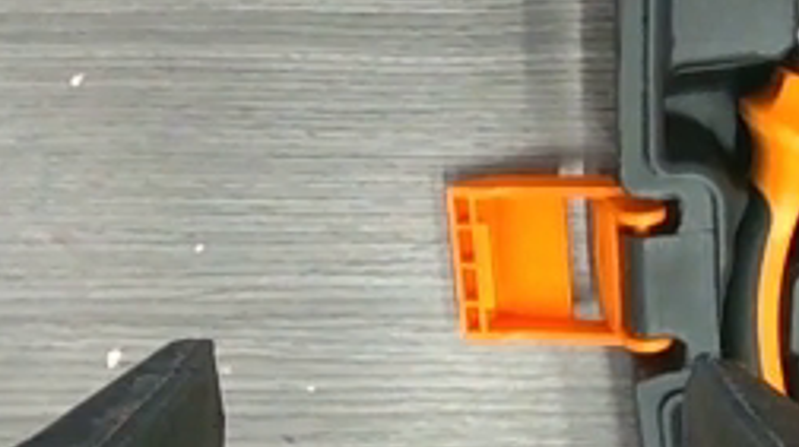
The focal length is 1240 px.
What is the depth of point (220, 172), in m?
0.28
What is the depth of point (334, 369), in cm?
29.1
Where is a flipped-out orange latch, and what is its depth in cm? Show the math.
Location: (546, 261)
Edge pixels: (554, 341), (558, 173)
Size in the image = sqrt((558 - 554)^2 + (341 - 173)^2) = 168 px
Actual size: about 3.9 cm
Depth = focal length * actual size / size in the image = 1240 * 3.9 / 168 = 28.8 cm
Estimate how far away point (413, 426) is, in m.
0.30
